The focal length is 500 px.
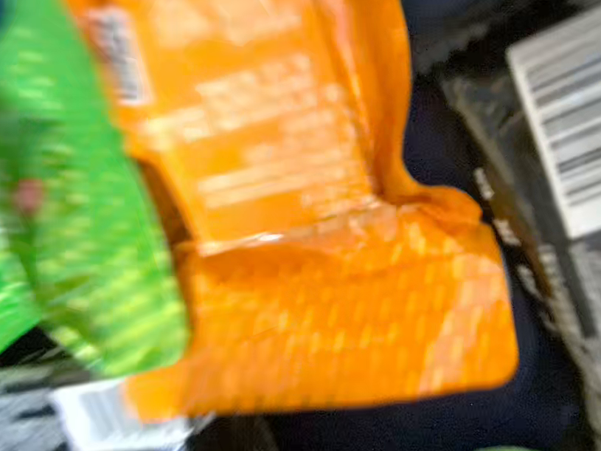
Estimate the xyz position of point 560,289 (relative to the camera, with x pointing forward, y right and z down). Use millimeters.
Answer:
(75, 40, 9)

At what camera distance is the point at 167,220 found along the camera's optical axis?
3.61 inches

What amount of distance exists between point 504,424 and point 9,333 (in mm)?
96

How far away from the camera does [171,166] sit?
87mm

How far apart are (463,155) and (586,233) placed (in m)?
0.02

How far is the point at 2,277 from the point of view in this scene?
92 mm

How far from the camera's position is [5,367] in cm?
10.8

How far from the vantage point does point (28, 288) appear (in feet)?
0.30

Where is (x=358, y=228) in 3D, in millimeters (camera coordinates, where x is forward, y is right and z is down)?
(82, 10, 1)

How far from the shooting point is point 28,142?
0.310 feet

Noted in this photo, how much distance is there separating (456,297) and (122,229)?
0.06 metres

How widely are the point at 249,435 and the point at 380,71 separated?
2.74 inches

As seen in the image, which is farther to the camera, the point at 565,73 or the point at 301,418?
the point at 301,418

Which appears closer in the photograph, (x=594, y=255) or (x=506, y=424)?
(x=594, y=255)

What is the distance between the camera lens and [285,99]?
0.08 metres

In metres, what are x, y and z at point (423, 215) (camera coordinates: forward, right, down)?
(0.079, 0.020, -0.001)

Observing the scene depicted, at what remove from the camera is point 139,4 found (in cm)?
8.1

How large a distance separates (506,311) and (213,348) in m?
0.05

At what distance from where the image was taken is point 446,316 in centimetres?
8.0

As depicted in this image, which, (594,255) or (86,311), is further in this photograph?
(86,311)

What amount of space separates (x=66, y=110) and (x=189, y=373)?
0.05m
